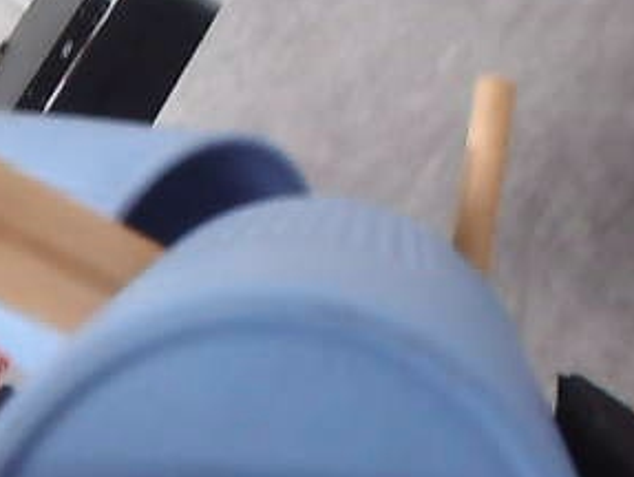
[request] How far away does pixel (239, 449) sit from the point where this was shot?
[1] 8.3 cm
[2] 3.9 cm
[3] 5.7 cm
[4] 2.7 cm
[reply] 1
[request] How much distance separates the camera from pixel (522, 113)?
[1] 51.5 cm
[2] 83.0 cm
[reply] 1
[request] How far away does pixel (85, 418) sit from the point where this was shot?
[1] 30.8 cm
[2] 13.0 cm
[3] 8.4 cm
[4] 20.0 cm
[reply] 3
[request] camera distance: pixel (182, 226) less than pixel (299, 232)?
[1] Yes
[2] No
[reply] 2
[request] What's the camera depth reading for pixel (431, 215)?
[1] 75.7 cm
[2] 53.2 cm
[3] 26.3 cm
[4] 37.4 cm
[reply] 2
